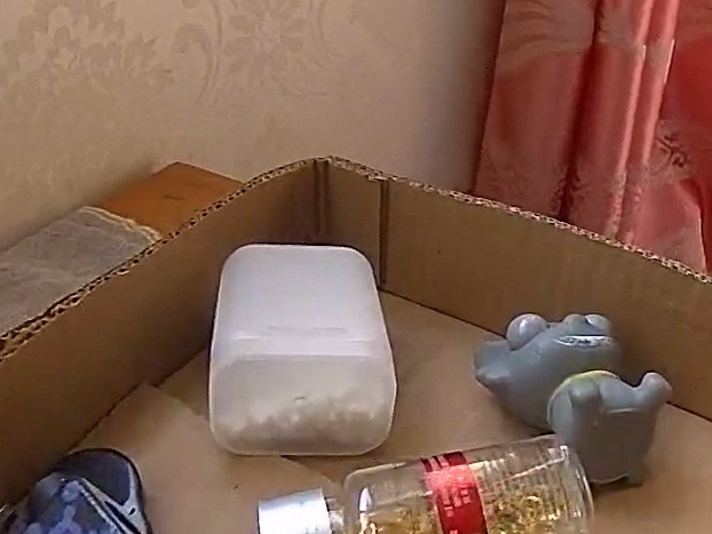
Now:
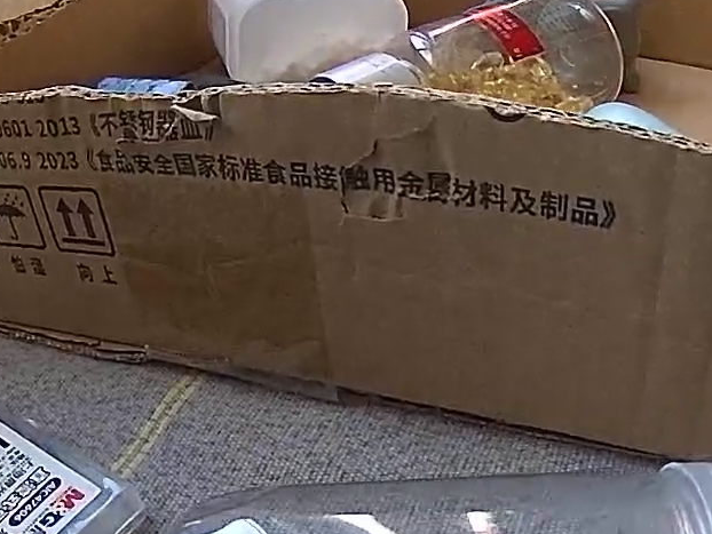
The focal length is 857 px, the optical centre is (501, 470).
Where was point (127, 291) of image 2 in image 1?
out of view
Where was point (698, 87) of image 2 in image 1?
out of view
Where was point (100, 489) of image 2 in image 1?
out of view
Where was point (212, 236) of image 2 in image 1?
out of view
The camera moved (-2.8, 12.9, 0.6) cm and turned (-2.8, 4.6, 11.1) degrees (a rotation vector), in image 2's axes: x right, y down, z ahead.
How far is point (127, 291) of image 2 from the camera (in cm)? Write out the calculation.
Same point in image 1: out of view, so can't triangulate
Depth ≈ 19.2 cm
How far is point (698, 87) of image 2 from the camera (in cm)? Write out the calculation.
Same point in image 1: out of view, so can't triangulate
Depth ≈ 32.0 cm
